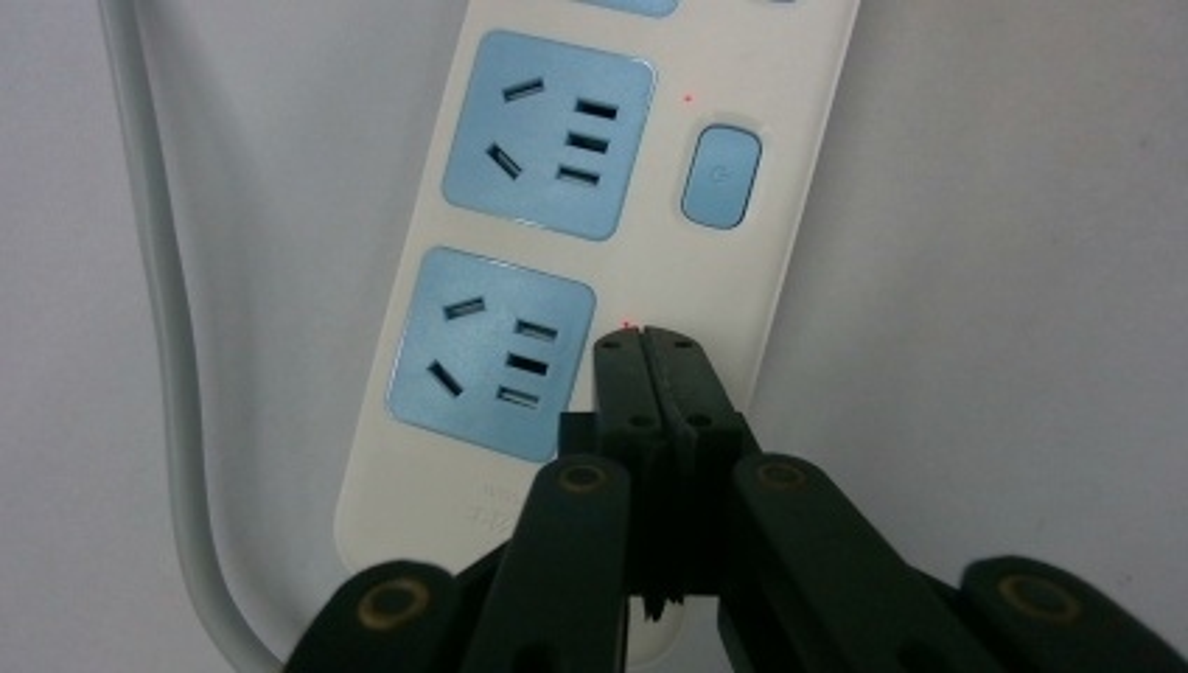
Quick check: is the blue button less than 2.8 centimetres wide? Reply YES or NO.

YES

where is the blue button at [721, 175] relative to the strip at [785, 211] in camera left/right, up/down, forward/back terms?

Left 1.2 centimetres, then up 0.7 centimetres, then forward 0.0 centimetres

